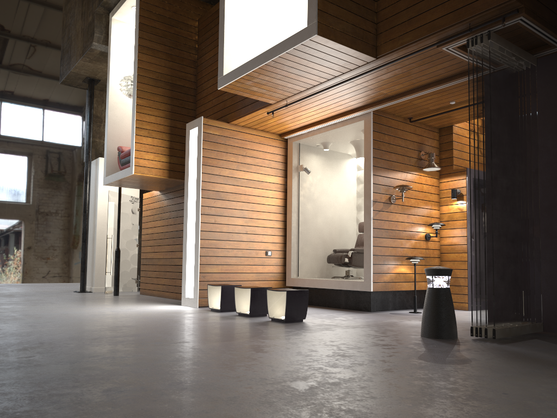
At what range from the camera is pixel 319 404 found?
2377mm

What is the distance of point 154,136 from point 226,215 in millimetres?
2028

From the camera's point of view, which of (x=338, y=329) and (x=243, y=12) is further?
(x=243, y=12)

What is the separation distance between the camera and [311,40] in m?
5.10

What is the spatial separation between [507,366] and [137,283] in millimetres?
9896

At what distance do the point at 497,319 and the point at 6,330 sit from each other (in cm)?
481

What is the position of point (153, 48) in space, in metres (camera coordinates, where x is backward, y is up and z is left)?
(-8.62, 3.30, 2.23)

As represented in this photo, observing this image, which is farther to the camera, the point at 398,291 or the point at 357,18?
the point at 398,291

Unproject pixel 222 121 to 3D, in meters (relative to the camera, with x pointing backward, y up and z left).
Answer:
(-8.07, 1.87, 0.94)

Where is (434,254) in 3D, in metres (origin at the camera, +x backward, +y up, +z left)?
(-8.05, -0.37, -2.60)

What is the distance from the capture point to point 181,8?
899cm

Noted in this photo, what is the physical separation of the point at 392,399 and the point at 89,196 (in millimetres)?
10439

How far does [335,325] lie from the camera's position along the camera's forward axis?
5.61 metres

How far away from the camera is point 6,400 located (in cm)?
238

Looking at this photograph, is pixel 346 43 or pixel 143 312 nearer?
pixel 346 43

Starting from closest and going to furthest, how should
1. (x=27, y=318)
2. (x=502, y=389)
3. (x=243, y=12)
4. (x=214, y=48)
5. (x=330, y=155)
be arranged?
(x=502, y=389) < (x=27, y=318) < (x=243, y=12) < (x=214, y=48) < (x=330, y=155)

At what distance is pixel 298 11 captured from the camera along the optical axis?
7.32 meters

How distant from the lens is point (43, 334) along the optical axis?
15.0 ft

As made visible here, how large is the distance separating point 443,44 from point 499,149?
1285mm

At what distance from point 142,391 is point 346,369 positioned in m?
1.34

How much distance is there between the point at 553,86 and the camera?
17.5 feet

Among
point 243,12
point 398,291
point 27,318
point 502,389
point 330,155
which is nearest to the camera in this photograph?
point 502,389

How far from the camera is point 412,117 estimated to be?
7672 mm
